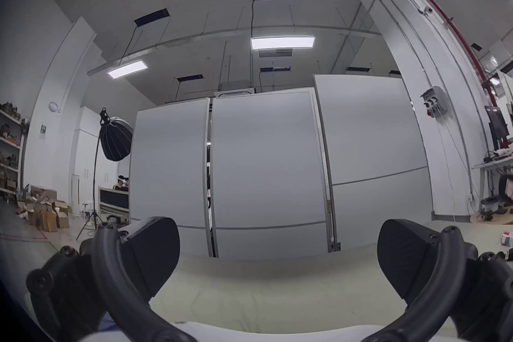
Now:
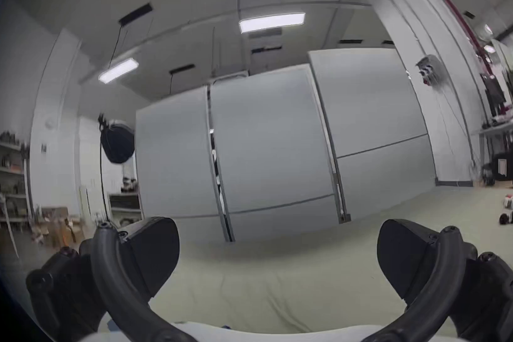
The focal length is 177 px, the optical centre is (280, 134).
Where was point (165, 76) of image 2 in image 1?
[173, 82]
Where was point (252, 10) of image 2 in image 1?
[265, 29]
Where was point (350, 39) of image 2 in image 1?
[357, 67]
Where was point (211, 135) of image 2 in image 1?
[208, 147]
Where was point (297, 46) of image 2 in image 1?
[305, 69]
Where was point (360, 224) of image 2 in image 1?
[350, 254]
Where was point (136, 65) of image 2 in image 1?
[145, 66]
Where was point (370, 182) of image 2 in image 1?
[365, 212]
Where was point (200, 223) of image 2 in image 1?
[185, 234]
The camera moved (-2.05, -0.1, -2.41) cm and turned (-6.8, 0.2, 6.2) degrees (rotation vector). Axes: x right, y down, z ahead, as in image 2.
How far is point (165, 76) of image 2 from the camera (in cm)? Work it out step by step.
Same point in image 1: (173, 82)
Lens distortion: too large to triangulate
Depth by eye ~ 647.2 cm
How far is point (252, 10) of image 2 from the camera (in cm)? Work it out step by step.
Same point in image 1: (265, 29)
Lens distortion: too large to triangulate
Depth by eye ~ 340.4 cm
